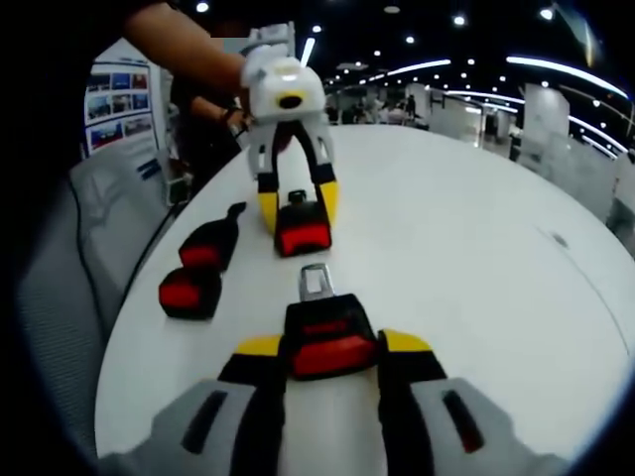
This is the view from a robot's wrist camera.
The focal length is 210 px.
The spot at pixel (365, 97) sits 462.5 cm from the camera.
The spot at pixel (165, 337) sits 12.2 cm from the camera.
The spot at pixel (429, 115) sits 420.7 cm from the camera.
